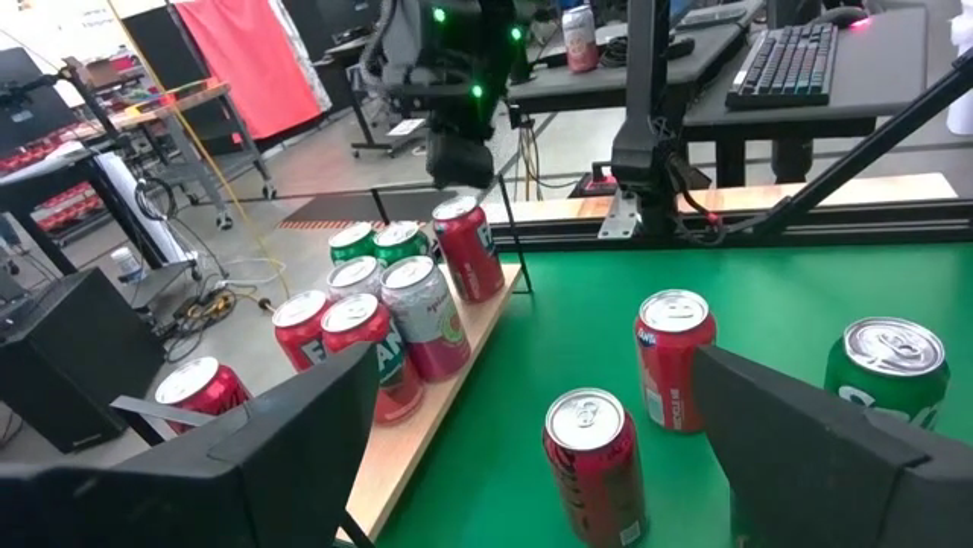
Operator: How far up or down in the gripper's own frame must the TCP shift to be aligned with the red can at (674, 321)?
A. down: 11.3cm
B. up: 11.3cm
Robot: A. down: 11.3cm
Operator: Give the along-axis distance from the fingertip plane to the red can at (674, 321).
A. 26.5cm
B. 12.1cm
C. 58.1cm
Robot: A. 26.5cm
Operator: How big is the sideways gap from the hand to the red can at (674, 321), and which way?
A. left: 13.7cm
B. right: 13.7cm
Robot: B. right: 13.7cm
